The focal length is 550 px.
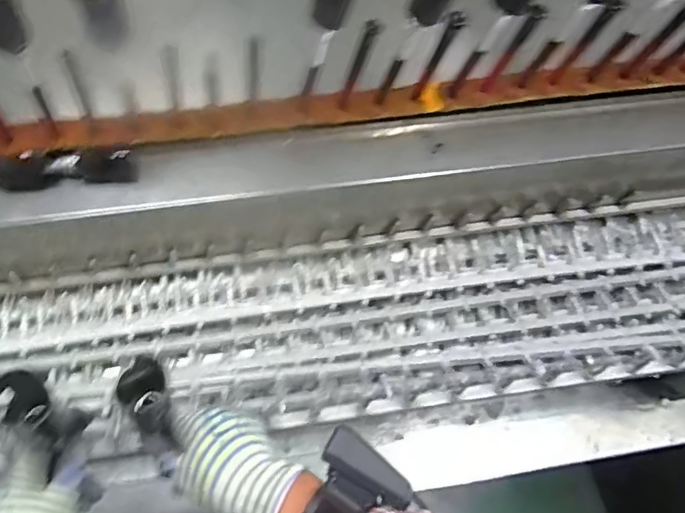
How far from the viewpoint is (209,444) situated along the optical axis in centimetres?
43.3

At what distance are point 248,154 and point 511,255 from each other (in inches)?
16.50

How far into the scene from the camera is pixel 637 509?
1.403 meters

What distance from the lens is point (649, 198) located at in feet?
3.162

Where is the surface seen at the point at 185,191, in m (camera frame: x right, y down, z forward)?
(-0.212, -0.086, 0.689)

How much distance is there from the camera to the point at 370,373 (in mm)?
744

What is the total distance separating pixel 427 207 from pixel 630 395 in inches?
14.50

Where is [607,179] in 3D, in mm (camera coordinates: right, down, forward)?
(413, -131, 978)

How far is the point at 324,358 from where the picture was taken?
2.452 ft

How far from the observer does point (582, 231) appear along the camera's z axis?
3.008 ft

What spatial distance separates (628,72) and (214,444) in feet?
2.388

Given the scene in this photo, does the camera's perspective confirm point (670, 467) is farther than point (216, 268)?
Yes

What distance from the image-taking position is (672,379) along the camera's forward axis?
0.819m

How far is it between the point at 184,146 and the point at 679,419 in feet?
2.489

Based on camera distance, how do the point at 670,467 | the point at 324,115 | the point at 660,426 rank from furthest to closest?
1. the point at 670,467
2. the point at 660,426
3. the point at 324,115

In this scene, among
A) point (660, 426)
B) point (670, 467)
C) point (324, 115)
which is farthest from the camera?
point (670, 467)

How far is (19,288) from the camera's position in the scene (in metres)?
0.707

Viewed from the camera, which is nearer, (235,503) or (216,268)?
(235,503)

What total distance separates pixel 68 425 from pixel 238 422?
0.488 feet

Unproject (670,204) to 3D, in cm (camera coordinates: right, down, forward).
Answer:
(49.6, -8.8, 96.8)

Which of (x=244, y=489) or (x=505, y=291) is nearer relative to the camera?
(x=244, y=489)

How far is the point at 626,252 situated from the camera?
0.902 metres

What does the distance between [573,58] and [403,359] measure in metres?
0.443
